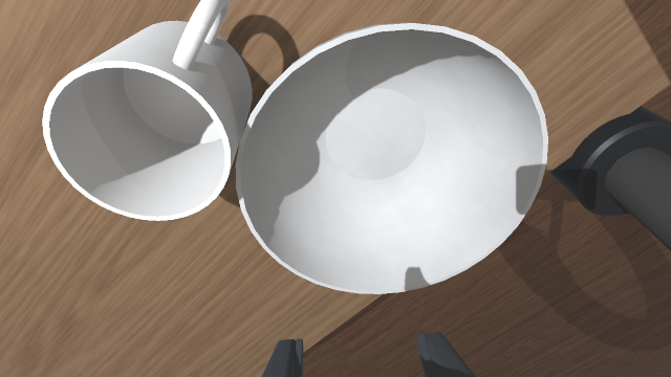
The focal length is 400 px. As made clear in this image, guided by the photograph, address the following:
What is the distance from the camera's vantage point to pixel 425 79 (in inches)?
10.90

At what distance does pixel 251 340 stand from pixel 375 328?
1.266 meters

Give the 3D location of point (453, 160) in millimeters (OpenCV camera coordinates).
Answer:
(92, -22, 309)

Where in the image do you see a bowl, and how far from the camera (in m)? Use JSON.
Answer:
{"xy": [391, 158], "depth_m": 0.318}

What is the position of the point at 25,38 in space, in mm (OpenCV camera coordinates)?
(-201, -98, 257)

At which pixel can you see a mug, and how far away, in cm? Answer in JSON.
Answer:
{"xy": [152, 120], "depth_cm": 28.8}

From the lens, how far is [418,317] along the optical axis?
159.1 cm

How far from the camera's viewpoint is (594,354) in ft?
5.924

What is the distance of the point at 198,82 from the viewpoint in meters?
0.195

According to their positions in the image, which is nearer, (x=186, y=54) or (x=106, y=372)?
(x=186, y=54)

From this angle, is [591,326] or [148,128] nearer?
[148,128]

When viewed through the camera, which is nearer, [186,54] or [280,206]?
[186,54]

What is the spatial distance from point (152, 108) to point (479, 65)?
223mm

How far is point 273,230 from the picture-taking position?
280mm

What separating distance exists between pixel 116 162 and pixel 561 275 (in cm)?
164.6

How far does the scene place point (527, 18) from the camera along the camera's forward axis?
0.269m

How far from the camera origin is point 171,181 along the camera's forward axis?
10.01 inches

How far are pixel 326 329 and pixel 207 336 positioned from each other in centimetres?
12.9

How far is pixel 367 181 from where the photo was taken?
328 millimetres
